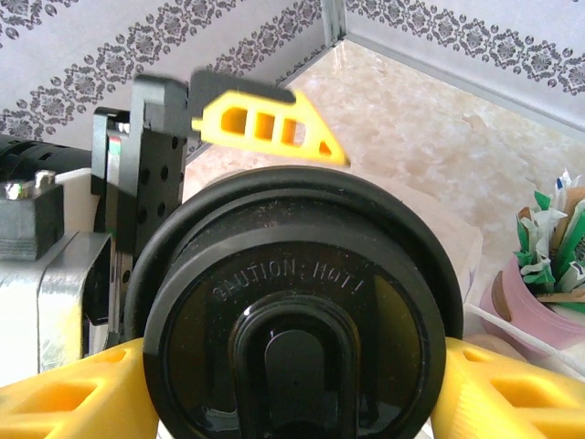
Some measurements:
Find the distance between the point at (584, 239) and the point at (190, 314).
(A) 14.9in
(B) 9.1in
(C) 24.5in
-> A
The point at (313, 46) and the point at (222, 401): which one is nearer to the camera?
(A) the point at (222, 401)
(B) the point at (313, 46)
-> A
Which one's nearer, the point at (342, 219) or the point at (560, 324)?
(A) the point at (342, 219)
(B) the point at (560, 324)
-> A
What distance separates the point at (326, 156) from the camera?
(A) 1.4in
(B) 5.8in
(C) 2.9in
(D) 0.7in
-> B
For this photo, is the point at (584, 239) or the point at (190, 314) closer to the camera?
(A) the point at (190, 314)
(B) the point at (584, 239)
-> A
Measure how far the point at (326, 156) and the point at (313, 46) are from each other.
(A) 32.7in
(B) 9.3in
(C) 4.9in
(D) 17.4in
-> A
